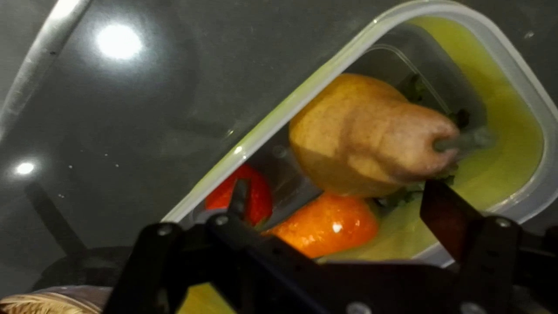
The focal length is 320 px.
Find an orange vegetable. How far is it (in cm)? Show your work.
Location: (332, 226)
Opposite edges: (307, 204), (338, 251)
Size in pixels = √((338 − 307)² + (251 − 204)²) = 56 px
Actual size ≈ 3.3 cm
Depth = focal length × actual size ÷ size in pixels = 320 × 3.3 ÷ 56 = 18.9 cm
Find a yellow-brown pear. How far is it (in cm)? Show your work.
Location: (363, 134)
Opposite edges: (304, 108), (428, 177)
Size in pixels = √((428 − 304)² + (177 − 108)²) = 142 px
Actual size ≈ 6.7 cm
Depth = focal length × actual size ÷ size in pixels = 320 × 6.7 ÷ 142 = 15.1 cm
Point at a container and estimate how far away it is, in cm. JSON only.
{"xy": [430, 37], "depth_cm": 18.1}
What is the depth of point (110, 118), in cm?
22.0
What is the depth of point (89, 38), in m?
0.199
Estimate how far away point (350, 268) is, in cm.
9.3
